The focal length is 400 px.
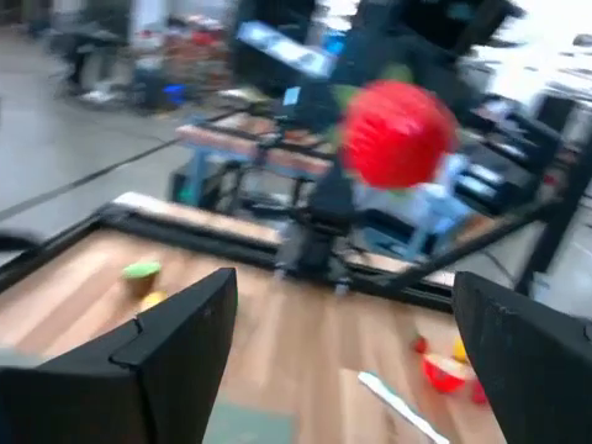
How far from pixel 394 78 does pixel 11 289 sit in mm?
505

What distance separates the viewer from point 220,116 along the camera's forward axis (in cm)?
217.7

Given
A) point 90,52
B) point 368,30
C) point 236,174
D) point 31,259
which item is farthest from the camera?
point 90,52

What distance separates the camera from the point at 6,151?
11.118 feet

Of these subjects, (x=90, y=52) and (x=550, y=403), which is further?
(x=90, y=52)

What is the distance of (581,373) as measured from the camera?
0.203 feet

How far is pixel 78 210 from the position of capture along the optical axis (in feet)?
8.90

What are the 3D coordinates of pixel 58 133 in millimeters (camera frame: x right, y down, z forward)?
(-2415, -898, 4124)

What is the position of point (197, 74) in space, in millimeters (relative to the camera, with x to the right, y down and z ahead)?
(-1328, -2002, 5470)

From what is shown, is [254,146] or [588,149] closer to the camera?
[588,149]

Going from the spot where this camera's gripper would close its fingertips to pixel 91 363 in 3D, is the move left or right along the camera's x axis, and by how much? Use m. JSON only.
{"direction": "left", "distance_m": 0.044}

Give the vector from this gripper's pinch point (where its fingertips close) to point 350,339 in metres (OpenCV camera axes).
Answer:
(0.062, 0.143, 0.439)

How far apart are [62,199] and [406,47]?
3101 mm

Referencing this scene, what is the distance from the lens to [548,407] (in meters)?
0.07

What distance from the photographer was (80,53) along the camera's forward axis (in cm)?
524.5

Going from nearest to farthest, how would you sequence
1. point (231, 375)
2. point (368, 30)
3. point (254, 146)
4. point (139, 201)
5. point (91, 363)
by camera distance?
point (91, 363) < point (368, 30) < point (231, 375) < point (139, 201) < point (254, 146)

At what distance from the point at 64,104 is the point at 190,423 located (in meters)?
6.10

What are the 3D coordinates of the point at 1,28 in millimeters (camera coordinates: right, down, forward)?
(-3812, -2504, 5277)

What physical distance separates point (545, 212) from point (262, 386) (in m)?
0.50

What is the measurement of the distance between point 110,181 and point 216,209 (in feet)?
4.39

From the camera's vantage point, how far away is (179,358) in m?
0.07

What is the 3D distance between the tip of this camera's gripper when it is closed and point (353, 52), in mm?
133

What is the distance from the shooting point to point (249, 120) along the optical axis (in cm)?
231.6

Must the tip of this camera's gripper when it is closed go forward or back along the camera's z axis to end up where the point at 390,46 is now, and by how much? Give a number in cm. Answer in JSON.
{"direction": "forward", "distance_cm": 7.9}

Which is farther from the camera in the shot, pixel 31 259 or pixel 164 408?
pixel 31 259

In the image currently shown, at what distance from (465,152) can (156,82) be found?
5.91m

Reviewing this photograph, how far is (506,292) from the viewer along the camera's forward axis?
0.09 m
